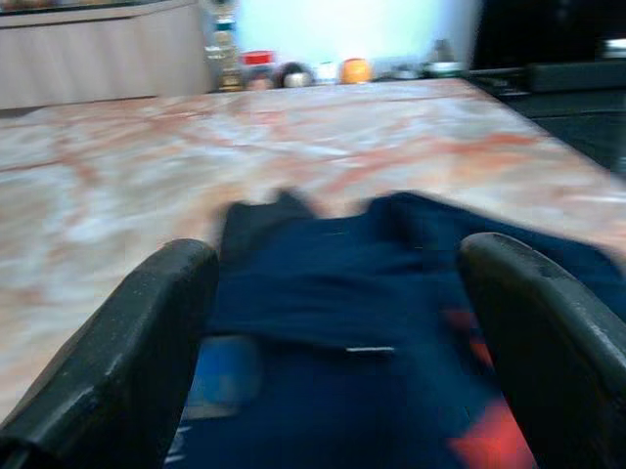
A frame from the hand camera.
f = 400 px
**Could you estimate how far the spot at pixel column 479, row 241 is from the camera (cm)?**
~9.6 centimetres.

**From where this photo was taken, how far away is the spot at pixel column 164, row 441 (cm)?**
~7.1 centimetres.

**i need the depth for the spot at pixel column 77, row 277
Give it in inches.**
~12.0 inches.

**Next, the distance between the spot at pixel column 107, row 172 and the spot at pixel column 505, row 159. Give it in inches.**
~18.4 inches.

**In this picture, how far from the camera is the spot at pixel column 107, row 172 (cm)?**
~48.7 centimetres.

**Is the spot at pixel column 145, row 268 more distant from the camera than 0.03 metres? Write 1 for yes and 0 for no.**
1

